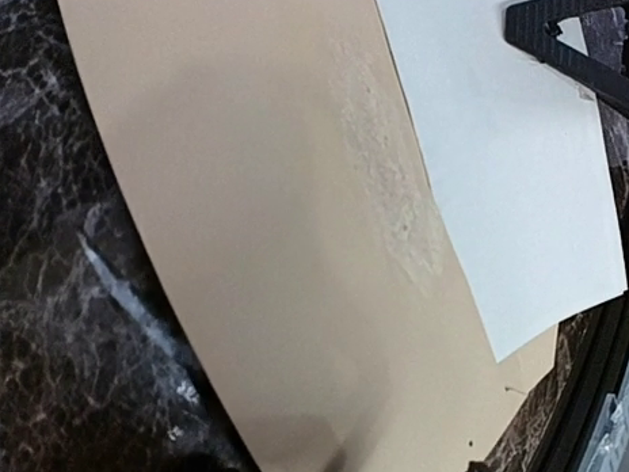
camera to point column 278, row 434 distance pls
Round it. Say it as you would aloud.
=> ten centimetres
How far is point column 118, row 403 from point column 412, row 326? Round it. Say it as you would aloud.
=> eight centimetres
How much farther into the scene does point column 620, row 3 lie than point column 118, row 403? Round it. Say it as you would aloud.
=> five centimetres
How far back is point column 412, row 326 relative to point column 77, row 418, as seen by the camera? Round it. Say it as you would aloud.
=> five centimetres
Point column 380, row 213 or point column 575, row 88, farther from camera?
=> point column 575, row 88
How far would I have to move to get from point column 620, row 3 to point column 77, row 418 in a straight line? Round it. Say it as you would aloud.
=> twenty-one centimetres
